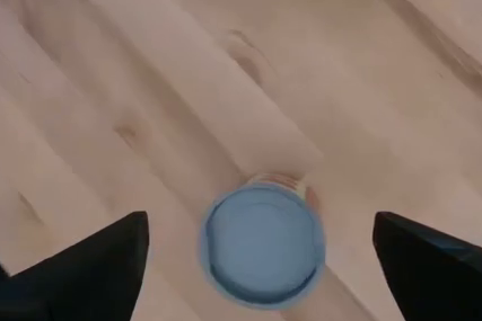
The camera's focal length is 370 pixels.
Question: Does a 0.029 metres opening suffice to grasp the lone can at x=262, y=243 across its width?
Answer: No.

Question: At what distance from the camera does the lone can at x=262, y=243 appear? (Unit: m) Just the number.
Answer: 0.177

